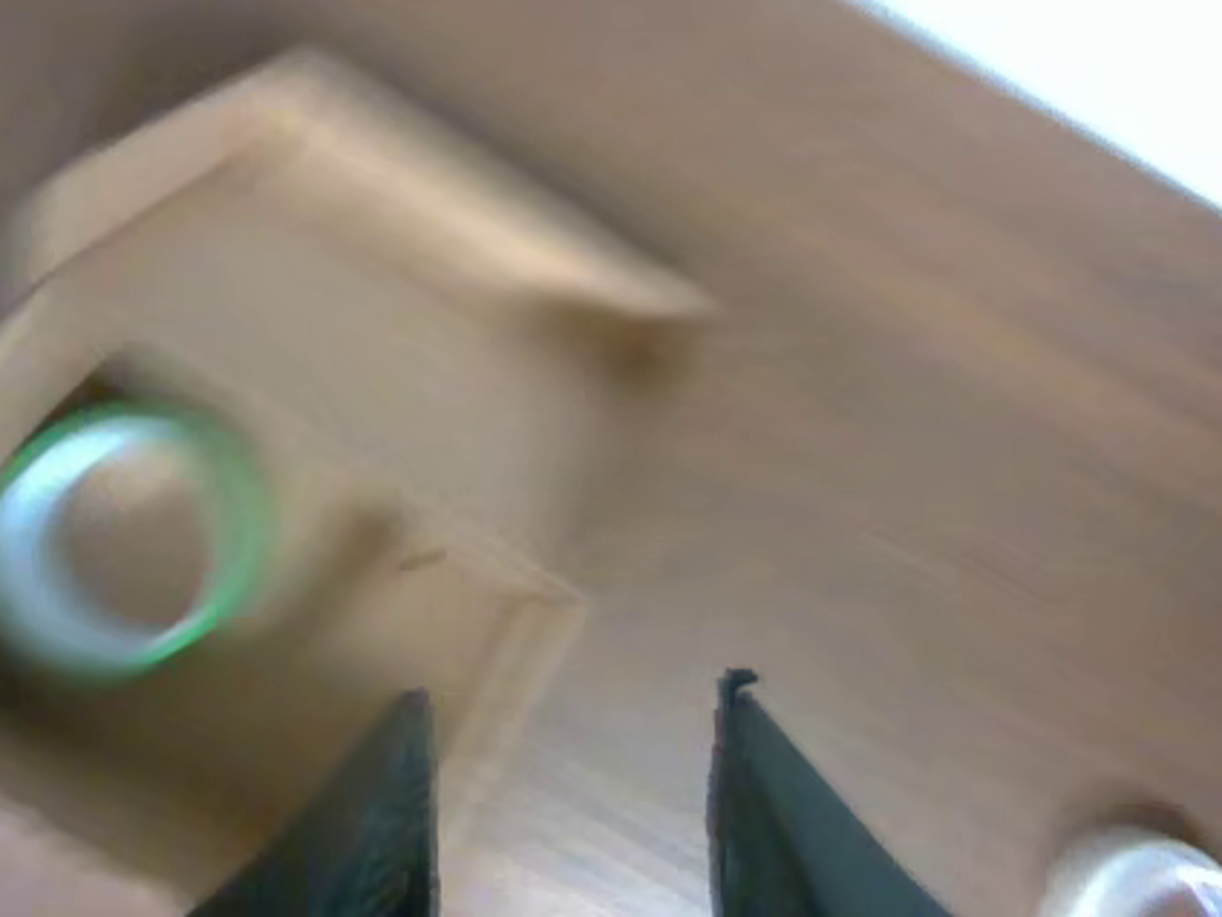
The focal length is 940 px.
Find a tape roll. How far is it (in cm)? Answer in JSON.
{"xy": [30, 601], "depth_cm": 36.7}
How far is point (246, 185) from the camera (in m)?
0.37
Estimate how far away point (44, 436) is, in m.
0.35
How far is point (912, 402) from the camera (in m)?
0.44
